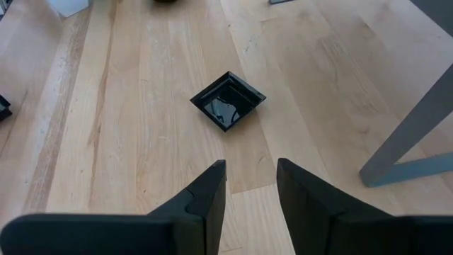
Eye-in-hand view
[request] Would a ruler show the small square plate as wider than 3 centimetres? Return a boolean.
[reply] True
